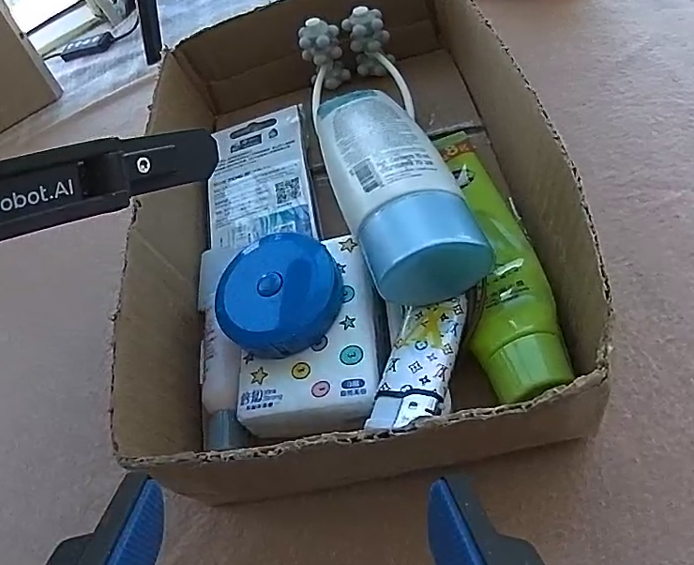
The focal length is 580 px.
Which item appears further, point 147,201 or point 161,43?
point 161,43

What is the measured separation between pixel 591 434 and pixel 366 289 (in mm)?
100

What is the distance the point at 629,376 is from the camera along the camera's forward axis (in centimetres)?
20.5

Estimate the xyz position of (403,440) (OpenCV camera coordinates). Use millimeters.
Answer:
(16, 44, 158)

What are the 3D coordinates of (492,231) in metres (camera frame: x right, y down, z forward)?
(0.060, -0.021, 0.232)

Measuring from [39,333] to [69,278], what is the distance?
40 mm

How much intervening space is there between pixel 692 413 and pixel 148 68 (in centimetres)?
45.5

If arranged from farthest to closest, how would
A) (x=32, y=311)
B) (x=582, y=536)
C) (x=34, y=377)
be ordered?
(x=32, y=311) > (x=34, y=377) > (x=582, y=536)

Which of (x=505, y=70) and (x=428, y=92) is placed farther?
(x=428, y=92)

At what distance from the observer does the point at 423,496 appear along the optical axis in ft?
0.665

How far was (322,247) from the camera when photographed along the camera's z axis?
218mm

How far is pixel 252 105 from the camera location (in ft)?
1.166

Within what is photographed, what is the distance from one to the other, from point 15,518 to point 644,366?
1.005ft

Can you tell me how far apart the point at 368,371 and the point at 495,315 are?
0.049m

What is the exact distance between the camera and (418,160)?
22.2cm

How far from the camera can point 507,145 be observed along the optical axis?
0.254 m

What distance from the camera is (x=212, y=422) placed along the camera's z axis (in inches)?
8.67

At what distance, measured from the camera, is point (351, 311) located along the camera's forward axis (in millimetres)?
213

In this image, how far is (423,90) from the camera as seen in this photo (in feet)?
1.035

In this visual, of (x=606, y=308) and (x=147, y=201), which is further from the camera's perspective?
(x=147, y=201)

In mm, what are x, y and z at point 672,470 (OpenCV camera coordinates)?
(121, 65, 180)

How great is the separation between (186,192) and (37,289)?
0.437ft

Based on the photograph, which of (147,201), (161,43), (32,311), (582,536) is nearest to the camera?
(582,536)
